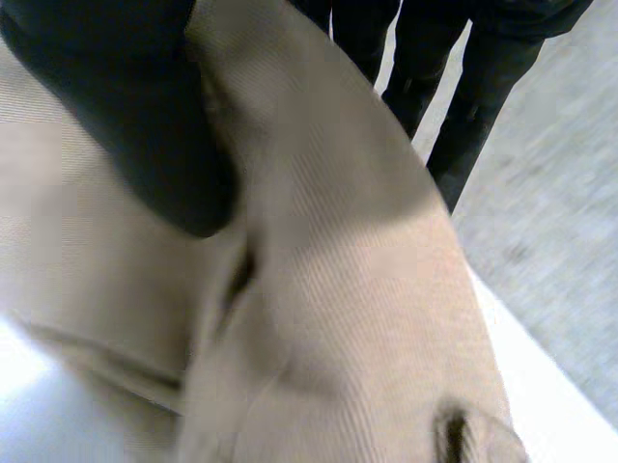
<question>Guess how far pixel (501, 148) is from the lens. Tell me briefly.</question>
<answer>0.561 metres from the camera.</answer>
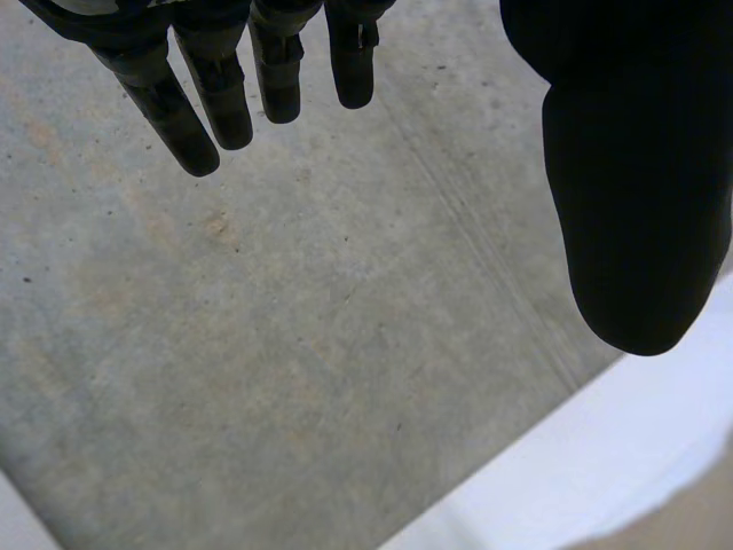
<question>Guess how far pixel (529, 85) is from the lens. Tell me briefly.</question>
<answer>0.552 metres from the camera.</answer>
